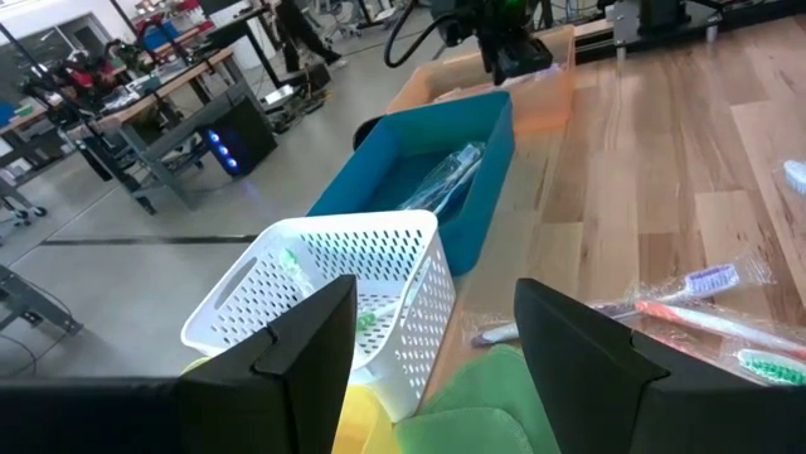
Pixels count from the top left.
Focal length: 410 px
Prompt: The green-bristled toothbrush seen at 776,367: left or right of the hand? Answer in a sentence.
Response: In the photo, the green-bristled toothbrush seen at 776,367 is found to the right of the gripper.

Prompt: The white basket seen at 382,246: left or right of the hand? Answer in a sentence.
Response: In the photo, the white basket seen at 382,246 is found to the left of the gripper.

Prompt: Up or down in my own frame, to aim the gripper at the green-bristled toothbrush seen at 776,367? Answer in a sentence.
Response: In the gripper's frame, the vertical direction toward the green-bristled toothbrush seen at 776,367 is down.

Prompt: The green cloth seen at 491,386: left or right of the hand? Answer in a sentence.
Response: In the photo, the green cloth seen at 491,386 is found to the right of the gripper.

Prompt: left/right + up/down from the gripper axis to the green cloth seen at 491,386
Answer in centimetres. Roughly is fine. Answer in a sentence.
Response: The sideways and vertical offset from the gripper's axis to the green cloth seen at 491,386 is 5 cm right and 14 cm down.

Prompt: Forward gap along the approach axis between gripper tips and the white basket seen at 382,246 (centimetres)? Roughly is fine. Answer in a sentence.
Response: The forward distance from the fingertips along the gripper's axis to the white basket seen at 382,246 is 25 cm.

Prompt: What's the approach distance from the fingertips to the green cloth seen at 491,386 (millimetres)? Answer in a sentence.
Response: For the fingertips to be even with the green cloth seen at 491,386, the arm must advance 132 mm.

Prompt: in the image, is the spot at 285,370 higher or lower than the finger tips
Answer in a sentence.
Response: In the image, the spot at 285,370 appears lower than the finger tips.

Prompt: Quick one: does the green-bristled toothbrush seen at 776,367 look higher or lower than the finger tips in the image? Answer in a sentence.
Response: The green-bristled toothbrush seen at 776,367 is lower in the image.

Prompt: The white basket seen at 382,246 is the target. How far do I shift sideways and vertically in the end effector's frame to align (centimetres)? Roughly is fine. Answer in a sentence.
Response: To center the white basket seen at 382,246 on the tool axis, the gripper moves 3 cm left and 8 cm down.

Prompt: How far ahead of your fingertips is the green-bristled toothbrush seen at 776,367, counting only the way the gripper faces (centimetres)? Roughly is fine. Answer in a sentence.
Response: The forward offset of the green-bristled toothbrush seen at 776,367 from the gripper's fingertips along the gripper's axis is 9 cm.

